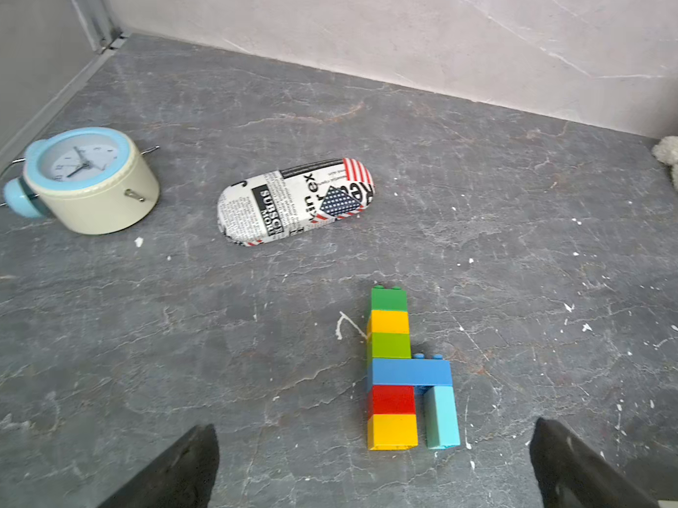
The printed case at x=296, y=201 lies ahead of the gripper tips, along the gripper axis, by 24.6 cm.
The side-to-side move that centers the gripper on the printed case at x=296, y=201 is 7.6 cm left.
In the left-right direction, the lego letter at x=406, y=371 is displaced from the claw by 2.4 cm right.
